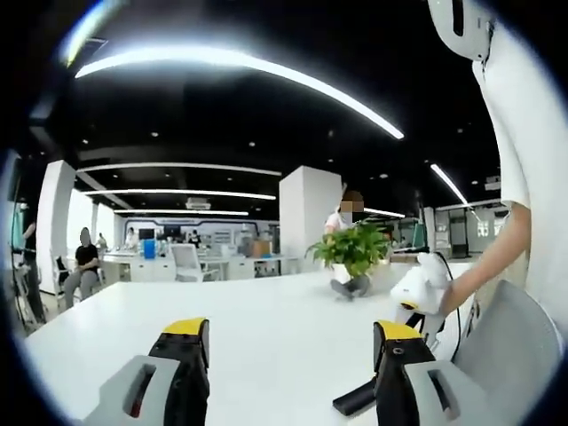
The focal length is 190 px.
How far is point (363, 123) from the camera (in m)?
2.240
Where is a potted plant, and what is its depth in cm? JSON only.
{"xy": [351, 250], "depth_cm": 77.3}
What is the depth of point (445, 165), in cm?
266.2
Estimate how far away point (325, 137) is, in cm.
261.7
